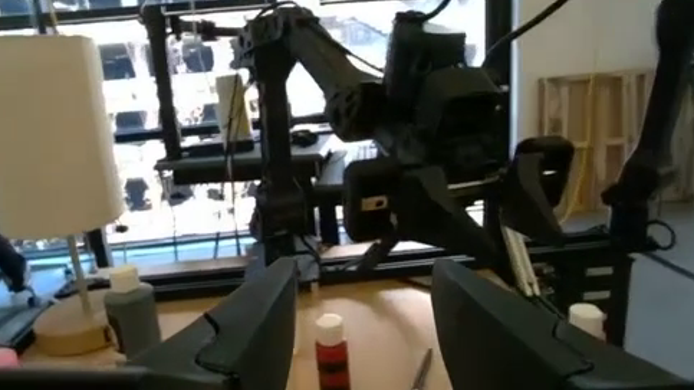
Camera-to-surface at (x=597, y=164) range?
=> Approx. 3.53 metres.
Checking: how far is the surface at (x=12, y=305) from the surface at (x=665, y=285)?
=> Approx. 3.64 metres.
Please estimate how far the surface at (x=472, y=84) lies from the surface at (x=28, y=64).
=> Approx. 0.49 metres.
